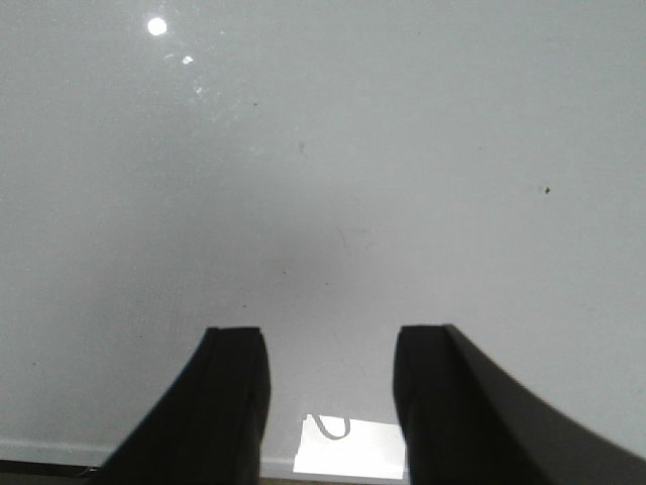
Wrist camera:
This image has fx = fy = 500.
Give me the depth of point [81, 434]. Report lengths in cm.

25.8 cm

What distance is point [250, 83] from the camera at? Report lengths in cm.

29.9 cm

In this picture, how far from the camera is point [233, 310]? Report lengths in cm.

27.5 cm

From this vantage point, how far off is point [476, 384]? Report lengths in cm.

8.4 cm

Could you estimate how far point [557, 407] is from the camera? Report lengths in cm.

28.1 cm

How far off is point [230, 202] from whoever took this picture? Report lengths in cm.

28.5 cm

At what distance from the camera does point [137, 21] appear? Report lengths in cm.

29.9 cm

